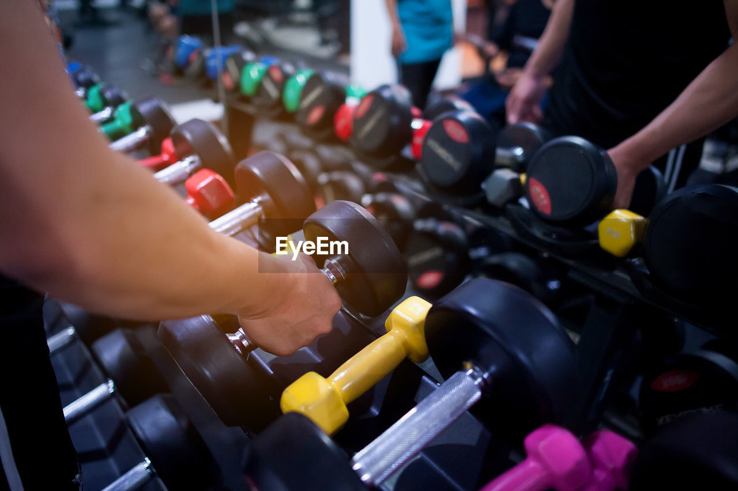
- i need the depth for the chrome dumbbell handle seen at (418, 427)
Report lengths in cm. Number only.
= 39.7
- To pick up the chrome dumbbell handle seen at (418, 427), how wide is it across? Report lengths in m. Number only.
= 0.027
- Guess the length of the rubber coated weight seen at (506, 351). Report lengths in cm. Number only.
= 12.8
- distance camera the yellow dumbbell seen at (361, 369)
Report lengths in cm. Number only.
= 44.9
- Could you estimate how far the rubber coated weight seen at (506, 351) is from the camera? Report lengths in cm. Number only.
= 39.1
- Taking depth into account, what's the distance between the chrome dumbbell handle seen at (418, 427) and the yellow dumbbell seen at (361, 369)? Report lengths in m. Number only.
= 0.075
